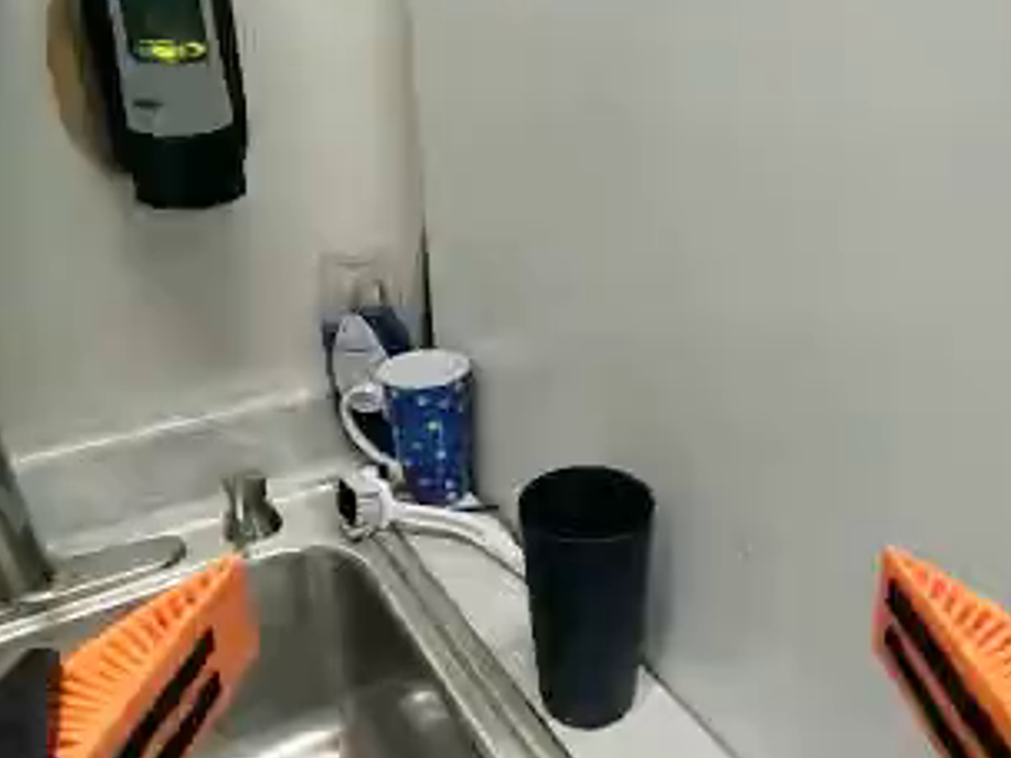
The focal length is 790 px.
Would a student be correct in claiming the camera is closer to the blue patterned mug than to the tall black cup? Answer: no
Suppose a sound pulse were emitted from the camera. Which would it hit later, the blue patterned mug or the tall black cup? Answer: the blue patterned mug
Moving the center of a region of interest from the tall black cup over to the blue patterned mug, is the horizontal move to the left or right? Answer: left
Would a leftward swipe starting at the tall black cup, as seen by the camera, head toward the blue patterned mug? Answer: yes
